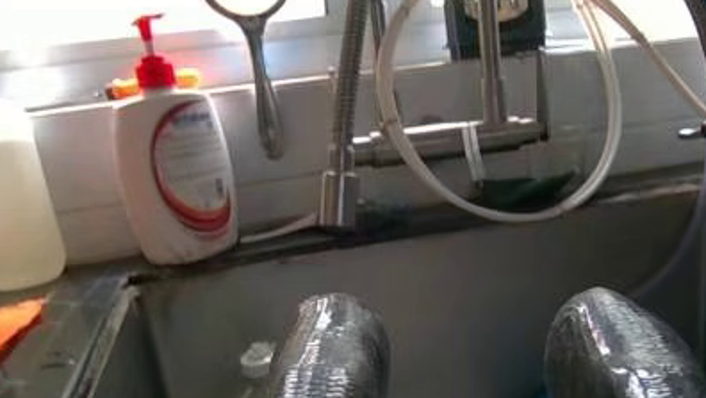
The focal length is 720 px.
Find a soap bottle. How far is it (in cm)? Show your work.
Pixel: (172, 157)
Opposite edges: (114, 152), (220, 125)
Size in the image = √((220 - 114)² + (152 - 125)²) = 109 px
Physical size ≈ 8.2 cm
Distance = focal length × physical size / size in the image = 720 × 8.2 / 109 = 54.2 cm
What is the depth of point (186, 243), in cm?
55.3
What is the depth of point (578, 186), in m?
0.645
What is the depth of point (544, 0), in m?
0.645
